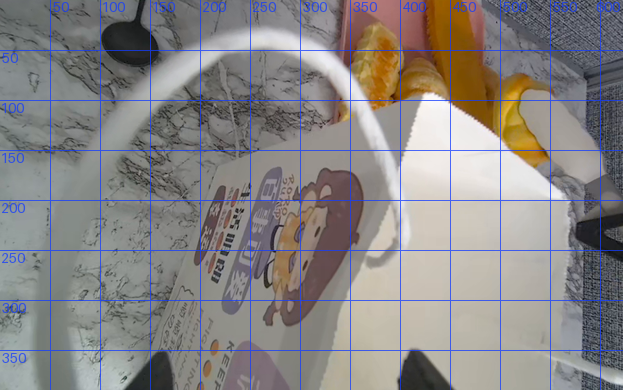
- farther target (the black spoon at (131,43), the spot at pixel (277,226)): black spoon at (131,43)
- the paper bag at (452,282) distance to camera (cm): 22.1
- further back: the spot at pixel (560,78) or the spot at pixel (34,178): spot at pixel (560,78)
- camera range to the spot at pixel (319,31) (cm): 44.6
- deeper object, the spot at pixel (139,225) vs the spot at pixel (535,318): spot at pixel (139,225)
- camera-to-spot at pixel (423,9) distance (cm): 52.4
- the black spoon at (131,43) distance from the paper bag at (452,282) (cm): 32.2
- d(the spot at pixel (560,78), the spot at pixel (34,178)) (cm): 86.0
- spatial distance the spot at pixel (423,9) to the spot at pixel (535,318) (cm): 45.8
